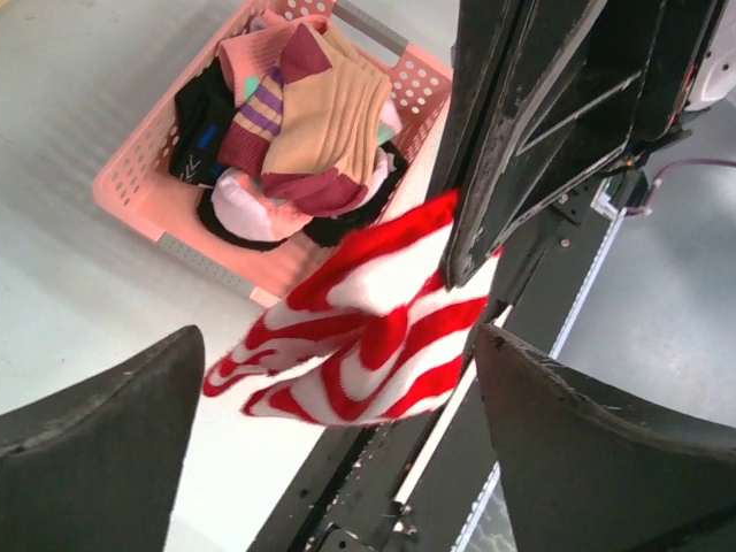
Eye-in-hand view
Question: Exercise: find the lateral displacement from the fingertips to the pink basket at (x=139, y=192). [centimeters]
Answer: 18.1cm left.

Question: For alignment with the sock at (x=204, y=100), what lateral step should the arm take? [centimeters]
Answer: 11.6cm left.

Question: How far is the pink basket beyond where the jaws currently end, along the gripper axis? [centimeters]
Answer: 25.9cm.

